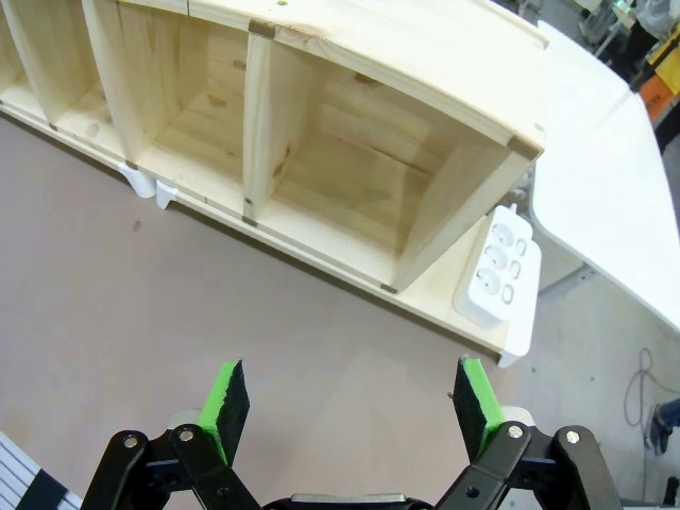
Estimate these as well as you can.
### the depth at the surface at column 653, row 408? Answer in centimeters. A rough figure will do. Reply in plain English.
The camera sees the surface at column 653, row 408 at a depth of 158 centimeters.

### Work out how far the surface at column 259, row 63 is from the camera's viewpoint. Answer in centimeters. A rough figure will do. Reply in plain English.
From the viewpoint of this photo, the surface at column 259, row 63 is 25 centimeters away.

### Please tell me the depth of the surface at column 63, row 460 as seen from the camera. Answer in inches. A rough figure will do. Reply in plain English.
The surface at column 63, row 460 lies at roughly 13 inches from the camera.

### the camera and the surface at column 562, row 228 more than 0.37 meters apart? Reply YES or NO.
YES

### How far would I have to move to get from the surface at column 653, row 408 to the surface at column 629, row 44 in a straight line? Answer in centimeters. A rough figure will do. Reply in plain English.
The Euclidean distance from the surface at column 653, row 408 to the surface at column 629, row 44 measures 289 centimeters.

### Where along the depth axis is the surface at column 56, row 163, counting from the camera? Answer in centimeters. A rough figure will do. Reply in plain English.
The surface at column 56, row 163 appears at a camera distance of 49 centimeters.

